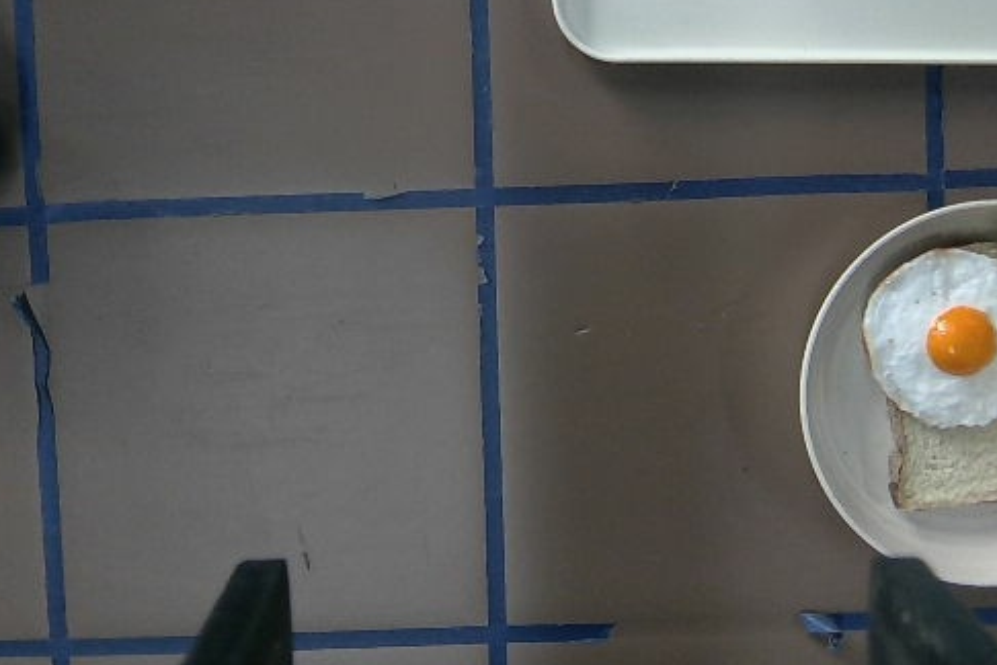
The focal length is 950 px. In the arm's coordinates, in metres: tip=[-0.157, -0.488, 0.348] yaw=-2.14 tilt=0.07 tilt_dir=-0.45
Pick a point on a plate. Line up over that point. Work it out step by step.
Plate: at (995, 544)
Where the gripper would land: (527, 322)
Gap right in the image ≈ 0.249 m
Gap up in the image ≈ -0.120 m
Image right, in the arm's axes = (cos(yaw), sin(yaw)) = (cos(-2.14), sin(-2.14)) = (-0.539, -0.842)
Image up, in the arm's axes = (-sin(yaw), cos(yaw)) = (0.842, -0.539)
Move = gap right × image right + gap up × image up = 0.249 × (-0.539, -0.842) + (-0.120) × (0.842, -0.539) = (-0.235, -0.145) m
New position = tip + move = (-0.157, -0.488) + (-0.235, -0.145) = (-0.392, -0.633) m
Length of the move = √((-0.235)² + (-0.145)²) = 0.276 m
Lined up before the move (within 0.02 m)? 0.276 ≥ 0.02, so no
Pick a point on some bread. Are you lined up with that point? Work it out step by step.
Bread: at (965, 464)
Where the gripper would land: (527, 322)
Gap right in the image ≈ 0.228 m
Gap up in the image ≈ -0.075 m
Image right, in the arm's axes = (cos(yaw), sin(yaw)) = (cos(-2.14), sin(-2.14)) = (-0.539, -0.842)
Image up, in the arm's axes = (-sin(yaw), cos(yaw)) = (0.842, -0.539)
Move = gap right × image right + gap up × image up = 0.228 × (-0.539, -0.842) + (-0.075) × (0.842, -0.539) = (-0.186, -0.152) m
New position = tip + move = (-0.157, -0.488) + (-0.186, -0.152) = (-0.343, -0.640) m
Length of the move = √((-0.186)² + (-0.152)²) = 0.240 m
Lined up (within 0.02 m)? 0.240 ≥ 0.02, so no
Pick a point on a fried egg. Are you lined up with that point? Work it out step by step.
Fried egg: at (954, 319)
Where the gripper would land: (527, 322)
Gap right in the image ≈ 0.215 m
Gap up in the image ≈ 0.003 m
Image right, in the arm's axes = (cos(yaw), sin(yaw)) = (cos(-2.14), sin(-2.14)) = (-0.539, -0.842)
Image up, in the arm's axes = (-sin(yaw), cos(yaw)) = (0.842, -0.539)
Move = gap right × image right + gap up × image up = 0.215 × (-0.539, -0.842) + 0.003 × (0.842, -0.539) = (-0.113, -0.183) m
New position = tip + move = (-0.157, -0.488) + (-0.113, -0.183) = (-0.270, -0.671) m
Length of the move = √((-0.113)² + (-0.183)²) = 0.215 m
Lined up (within 0.02 m)? 0.215 ≥ 0.02, so no
